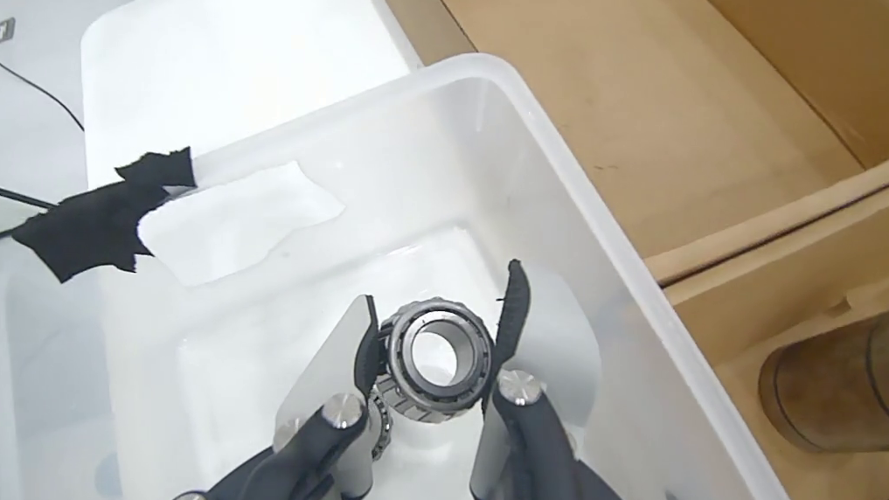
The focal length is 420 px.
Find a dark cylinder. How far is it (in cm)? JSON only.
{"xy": [871, 383], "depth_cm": 13.1}
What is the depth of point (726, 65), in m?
0.245
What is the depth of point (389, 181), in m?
0.178
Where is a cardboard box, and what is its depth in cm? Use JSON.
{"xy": [755, 46], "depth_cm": 24.7}
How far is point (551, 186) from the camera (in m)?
0.135
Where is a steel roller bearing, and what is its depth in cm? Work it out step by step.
Location: (406, 390)
Endpoints: (430, 422), (439, 298)
Size in the image = √((439 − 430)² + (422 − 298)²) = 124 px
True size ≈ 3.5 cm
Distance = focal length × true size ÷ size in the image = 420 × 3.5 ÷ 124 = 11.9 cm
